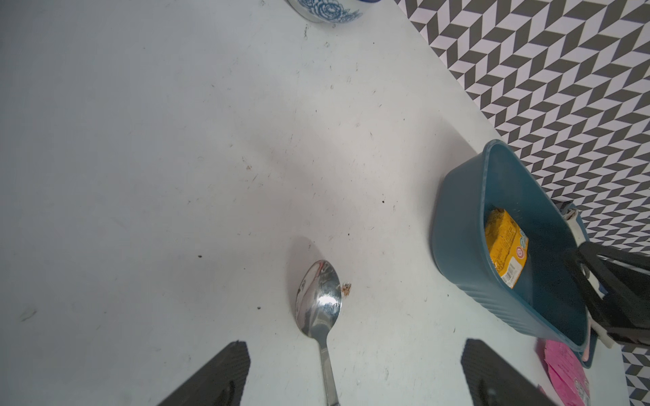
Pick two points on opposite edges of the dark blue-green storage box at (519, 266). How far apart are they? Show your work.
Real span ≈ 24.6 cm
Opposite edges: (447, 174), (583, 349)
Span in the image = √((583 − 447)² + (349 − 174)²) = 222 px
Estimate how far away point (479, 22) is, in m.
0.349
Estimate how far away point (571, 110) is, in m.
0.397
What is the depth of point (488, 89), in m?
0.417
